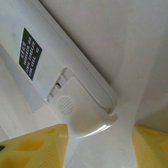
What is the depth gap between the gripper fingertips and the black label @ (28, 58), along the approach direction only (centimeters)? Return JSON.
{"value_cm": 2.1}
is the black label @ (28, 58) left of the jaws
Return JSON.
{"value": true}
